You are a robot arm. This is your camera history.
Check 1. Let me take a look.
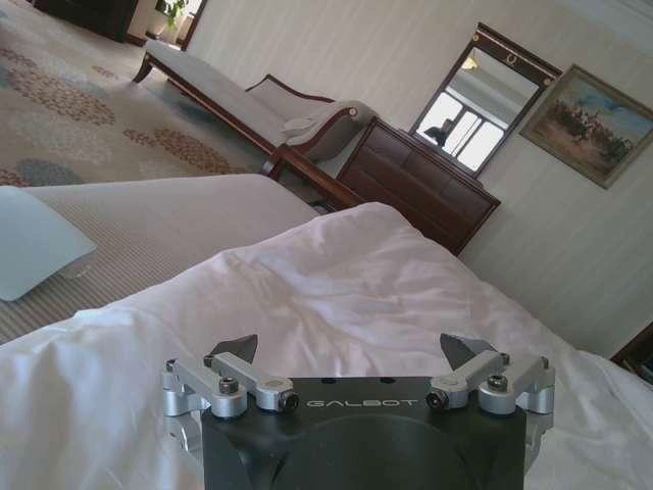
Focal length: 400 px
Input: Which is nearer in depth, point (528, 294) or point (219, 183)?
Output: point (219, 183)
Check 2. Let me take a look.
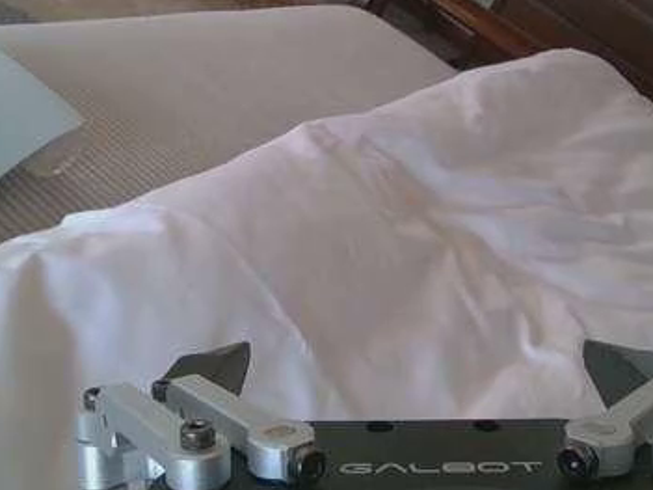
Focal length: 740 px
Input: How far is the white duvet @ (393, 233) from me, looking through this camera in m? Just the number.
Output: 0.56
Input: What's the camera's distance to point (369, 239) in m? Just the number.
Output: 0.52
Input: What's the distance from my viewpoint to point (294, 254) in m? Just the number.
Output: 0.46
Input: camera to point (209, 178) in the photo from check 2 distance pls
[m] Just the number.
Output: 0.49
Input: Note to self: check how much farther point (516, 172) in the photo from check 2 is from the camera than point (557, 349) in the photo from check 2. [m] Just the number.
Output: 0.25
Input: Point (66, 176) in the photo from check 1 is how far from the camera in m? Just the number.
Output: 1.69
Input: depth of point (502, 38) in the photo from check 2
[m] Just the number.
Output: 1.66
